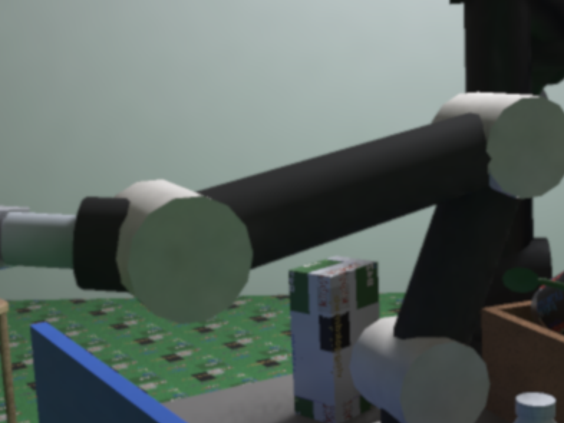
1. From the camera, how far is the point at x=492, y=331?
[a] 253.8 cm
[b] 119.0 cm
[b]
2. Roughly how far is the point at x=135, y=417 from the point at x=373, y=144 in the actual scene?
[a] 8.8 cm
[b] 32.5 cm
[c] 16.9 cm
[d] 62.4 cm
[b]
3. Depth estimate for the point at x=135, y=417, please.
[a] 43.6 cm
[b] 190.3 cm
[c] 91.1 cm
[c]
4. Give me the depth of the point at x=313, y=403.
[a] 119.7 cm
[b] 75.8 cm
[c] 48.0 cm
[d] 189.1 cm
[a]
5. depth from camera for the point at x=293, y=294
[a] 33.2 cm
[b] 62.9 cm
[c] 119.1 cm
[c]
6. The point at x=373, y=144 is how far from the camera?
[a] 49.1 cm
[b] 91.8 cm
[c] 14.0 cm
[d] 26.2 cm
[b]
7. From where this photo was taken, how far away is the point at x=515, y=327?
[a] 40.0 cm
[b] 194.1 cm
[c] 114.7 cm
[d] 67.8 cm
[c]
